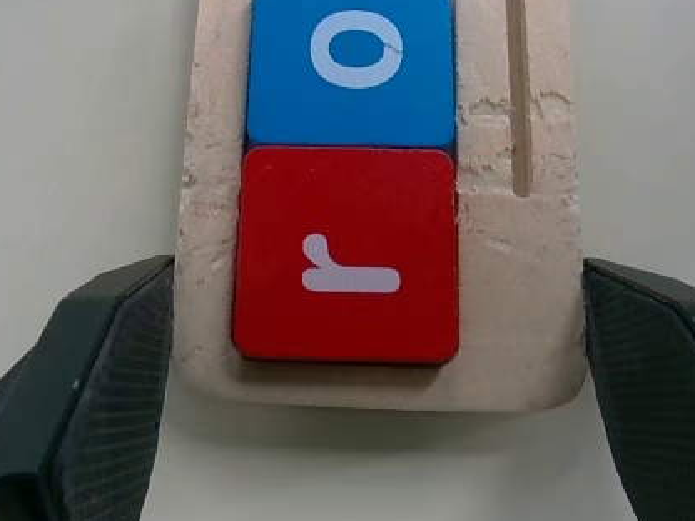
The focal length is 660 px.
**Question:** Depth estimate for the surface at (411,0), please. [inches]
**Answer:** 4.1 in

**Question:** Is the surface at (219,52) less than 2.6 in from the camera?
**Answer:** nope

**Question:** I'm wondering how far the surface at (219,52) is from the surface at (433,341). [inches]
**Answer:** 2.3 in

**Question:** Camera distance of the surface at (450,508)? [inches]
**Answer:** 4.1 in

